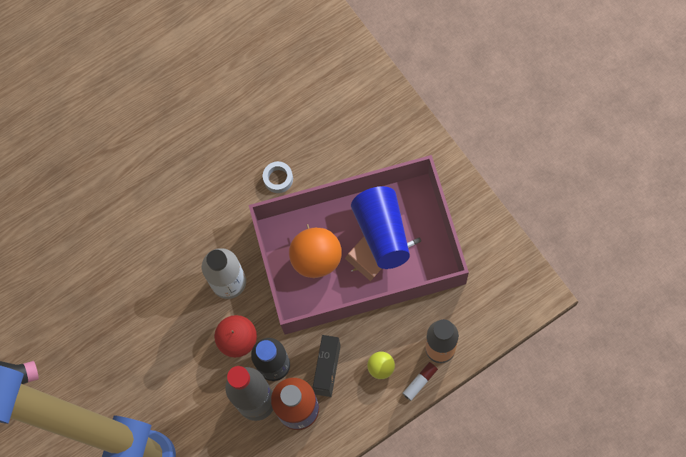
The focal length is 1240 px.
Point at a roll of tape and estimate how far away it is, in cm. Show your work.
Location: (274, 168)
Opposite edges: (277, 161), (277, 193)
Size in pixels = 193 - 161 = 32 px
Physical size ≈ 5.3 cm
Distance from the camera = focal length · physical size / size in pixels = 1240 · 5.3 / 32 = 205.4 cm
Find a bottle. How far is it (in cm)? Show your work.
Location: (441, 341)
Opposite edges: (426, 337), (456, 344)
Size in pixels = √((456 - 426)² + (344 - 337)²) = 31 px
Physical size ≈ 4.6 cm
Distance from the camera = focal length · physical size / size in pixels = 1240 · 4.6 / 31 = 184.0 cm
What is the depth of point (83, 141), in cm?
206.8
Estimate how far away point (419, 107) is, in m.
2.060
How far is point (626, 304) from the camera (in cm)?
290.6
